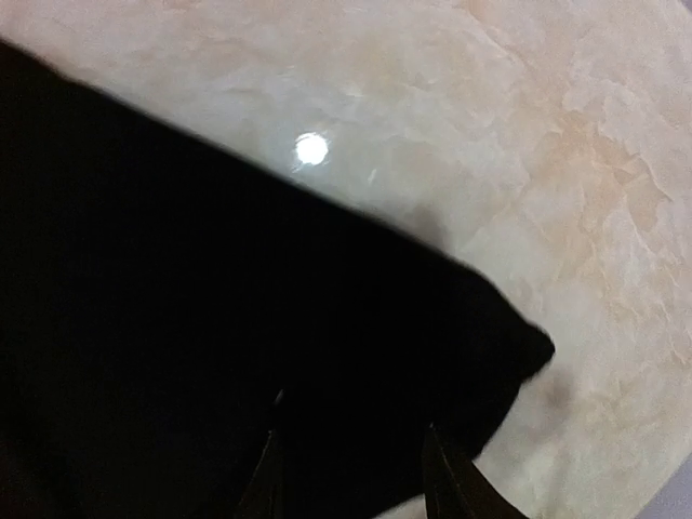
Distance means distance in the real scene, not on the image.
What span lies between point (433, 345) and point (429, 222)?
0.160ft

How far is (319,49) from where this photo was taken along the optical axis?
0.419 ft

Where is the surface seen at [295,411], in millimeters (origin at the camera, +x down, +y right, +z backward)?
(65, -22, -146)

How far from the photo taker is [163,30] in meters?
0.125

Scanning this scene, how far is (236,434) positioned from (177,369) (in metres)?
0.039

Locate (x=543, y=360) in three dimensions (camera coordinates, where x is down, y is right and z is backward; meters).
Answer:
(0.046, 0.088, -0.146)

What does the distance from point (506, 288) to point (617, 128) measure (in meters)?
0.093

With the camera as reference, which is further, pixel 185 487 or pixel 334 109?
pixel 185 487

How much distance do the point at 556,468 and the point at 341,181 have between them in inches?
7.29

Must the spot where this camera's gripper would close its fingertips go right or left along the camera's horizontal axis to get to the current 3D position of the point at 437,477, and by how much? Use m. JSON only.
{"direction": "right", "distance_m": 0.020}

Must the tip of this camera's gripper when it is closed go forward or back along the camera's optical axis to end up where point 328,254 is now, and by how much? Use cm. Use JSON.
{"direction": "forward", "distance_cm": 4.4}

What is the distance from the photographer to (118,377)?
14.6 centimetres

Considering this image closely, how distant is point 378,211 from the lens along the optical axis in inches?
5.39

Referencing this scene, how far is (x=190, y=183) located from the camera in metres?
0.133

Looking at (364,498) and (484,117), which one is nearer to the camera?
(484,117)

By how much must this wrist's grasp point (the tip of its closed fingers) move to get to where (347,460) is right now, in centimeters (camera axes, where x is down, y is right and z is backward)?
(3.9, -0.1, -5.7)

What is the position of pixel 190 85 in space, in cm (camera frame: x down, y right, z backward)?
(-7.0, -6.4, -13.0)

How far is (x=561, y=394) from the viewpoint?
0.148 meters

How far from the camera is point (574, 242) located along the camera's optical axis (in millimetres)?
138

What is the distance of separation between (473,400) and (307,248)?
0.095 meters

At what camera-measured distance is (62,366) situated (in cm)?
14.5

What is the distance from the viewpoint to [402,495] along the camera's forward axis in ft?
0.510

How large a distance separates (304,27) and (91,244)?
0.129m

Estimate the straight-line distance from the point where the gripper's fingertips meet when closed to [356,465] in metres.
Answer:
0.071
